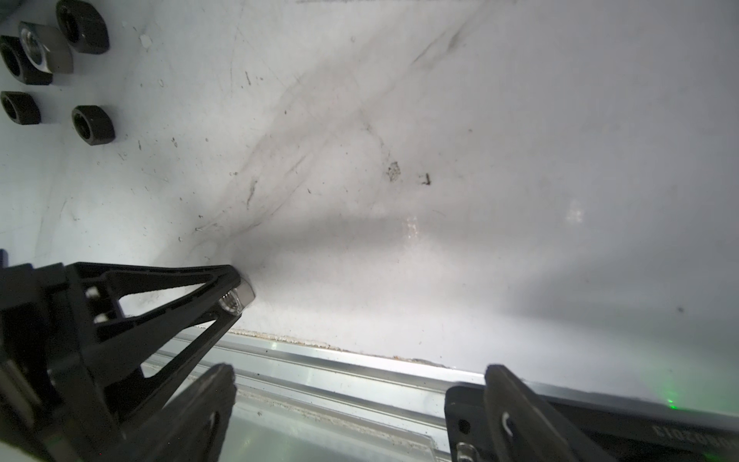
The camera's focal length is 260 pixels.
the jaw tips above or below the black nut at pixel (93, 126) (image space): below
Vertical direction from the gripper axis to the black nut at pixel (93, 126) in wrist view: up
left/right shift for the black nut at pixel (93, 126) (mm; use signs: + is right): -172
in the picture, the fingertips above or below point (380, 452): above
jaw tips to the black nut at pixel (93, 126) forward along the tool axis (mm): 111
